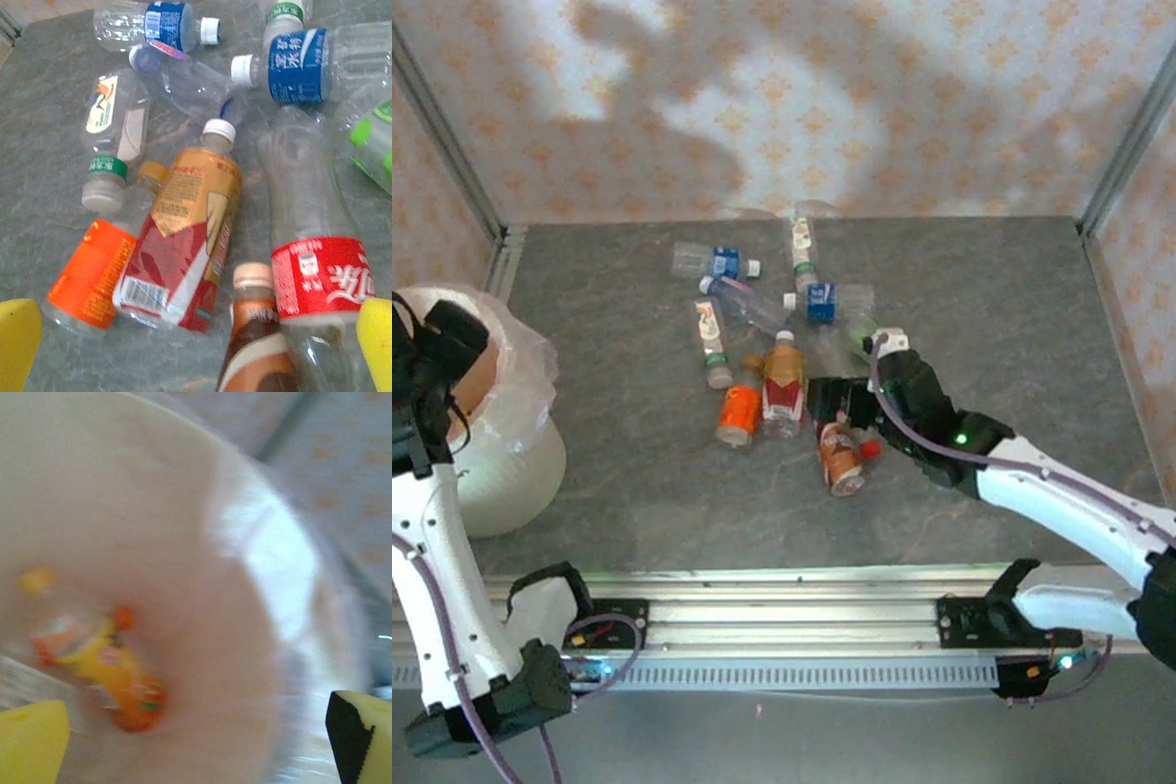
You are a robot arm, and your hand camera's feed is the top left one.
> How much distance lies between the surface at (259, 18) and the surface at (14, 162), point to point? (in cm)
Approx. 39.0 cm.
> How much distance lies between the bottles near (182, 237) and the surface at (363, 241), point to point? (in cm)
Approx. 14.0 cm.
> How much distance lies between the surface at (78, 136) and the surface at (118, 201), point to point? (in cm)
Approx. 17.1 cm.
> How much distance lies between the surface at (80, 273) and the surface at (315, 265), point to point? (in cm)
Approx. 17.8 cm.
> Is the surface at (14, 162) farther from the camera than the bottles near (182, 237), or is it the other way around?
The surface at (14, 162).
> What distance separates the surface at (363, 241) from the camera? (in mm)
Approx. 245 mm.
